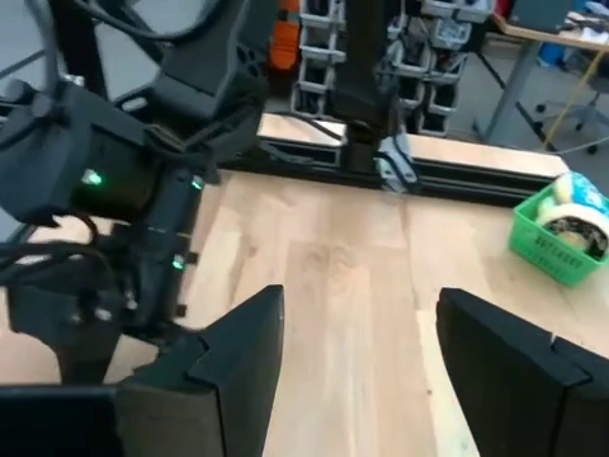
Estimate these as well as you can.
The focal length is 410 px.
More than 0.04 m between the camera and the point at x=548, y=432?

yes

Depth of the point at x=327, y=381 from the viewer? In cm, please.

35.6 cm, roughly.

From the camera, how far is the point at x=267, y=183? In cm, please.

Depth: 56.6 cm.

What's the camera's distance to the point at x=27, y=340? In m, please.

That's 0.355 m.

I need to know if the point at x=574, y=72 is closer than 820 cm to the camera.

yes

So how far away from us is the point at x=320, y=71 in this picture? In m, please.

Around 2.037 m.

